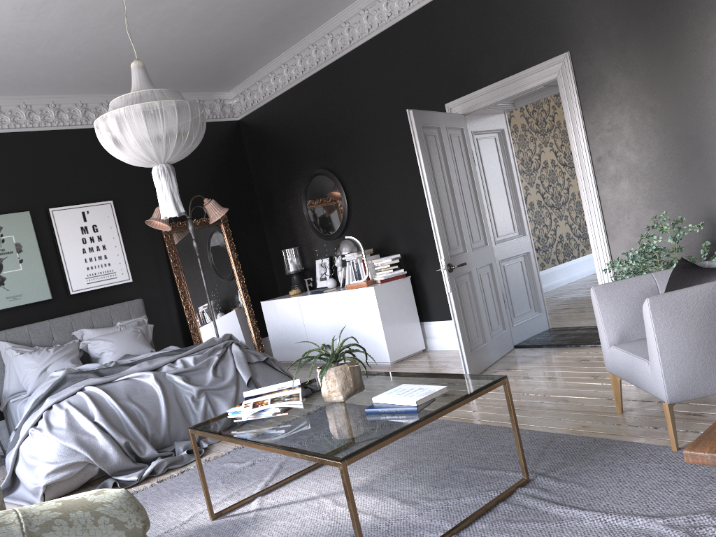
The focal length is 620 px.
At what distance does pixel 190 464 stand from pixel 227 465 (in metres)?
0.43

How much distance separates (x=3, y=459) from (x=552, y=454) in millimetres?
5673

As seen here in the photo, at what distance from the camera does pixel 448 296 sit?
5313mm

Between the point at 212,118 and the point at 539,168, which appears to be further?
the point at 539,168

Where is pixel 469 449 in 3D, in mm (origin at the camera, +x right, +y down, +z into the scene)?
(676, 1020, 3757)

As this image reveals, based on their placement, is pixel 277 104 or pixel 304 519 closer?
pixel 304 519

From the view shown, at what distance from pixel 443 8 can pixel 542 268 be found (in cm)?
481

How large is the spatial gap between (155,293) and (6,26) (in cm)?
362

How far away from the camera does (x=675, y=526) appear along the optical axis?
244 cm

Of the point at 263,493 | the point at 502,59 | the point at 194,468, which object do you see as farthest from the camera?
the point at 502,59

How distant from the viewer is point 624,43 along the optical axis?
15.7 feet

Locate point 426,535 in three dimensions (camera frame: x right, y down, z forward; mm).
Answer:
(311, 1160, 2827)

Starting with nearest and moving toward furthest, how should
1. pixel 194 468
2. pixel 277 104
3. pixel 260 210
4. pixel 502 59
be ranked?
pixel 194 468 → pixel 502 59 → pixel 277 104 → pixel 260 210

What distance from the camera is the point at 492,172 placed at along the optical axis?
6.38 m

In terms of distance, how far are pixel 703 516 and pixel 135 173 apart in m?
7.46

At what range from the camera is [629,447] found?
10.8 feet

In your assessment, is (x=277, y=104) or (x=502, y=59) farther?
(x=277, y=104)

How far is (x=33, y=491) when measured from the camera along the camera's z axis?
463 cm

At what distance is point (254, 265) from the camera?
9.07m

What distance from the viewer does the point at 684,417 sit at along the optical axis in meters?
3.52

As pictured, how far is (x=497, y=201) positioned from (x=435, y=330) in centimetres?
158

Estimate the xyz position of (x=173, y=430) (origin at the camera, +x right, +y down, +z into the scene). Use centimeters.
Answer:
(-154, 124, 515)

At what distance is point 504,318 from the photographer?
6098mm
